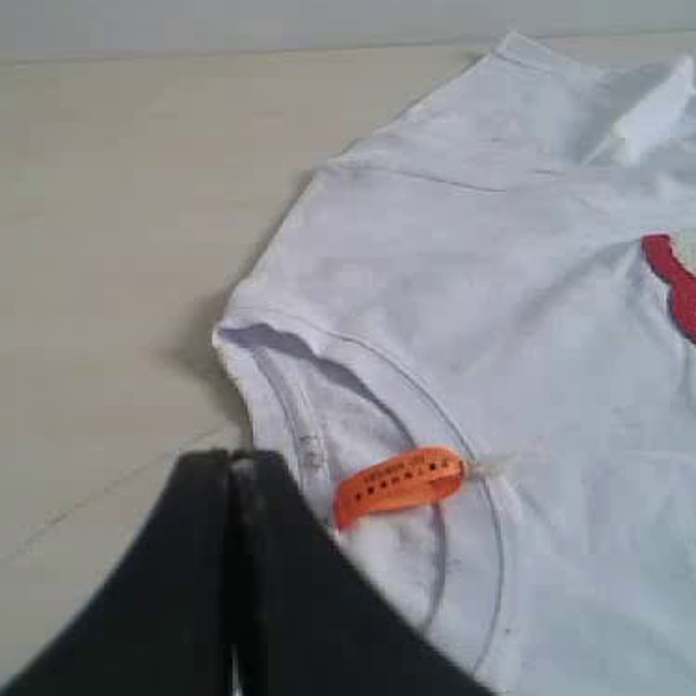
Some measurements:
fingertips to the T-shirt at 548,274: 13.8 inches
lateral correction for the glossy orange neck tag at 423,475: right
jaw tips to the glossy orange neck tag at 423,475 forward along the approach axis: 7.0 inches
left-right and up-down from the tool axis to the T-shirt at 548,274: 6.0 inches right and 3.2 inches down
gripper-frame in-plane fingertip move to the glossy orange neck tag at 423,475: 2.8 inches right and 4.3 inches down
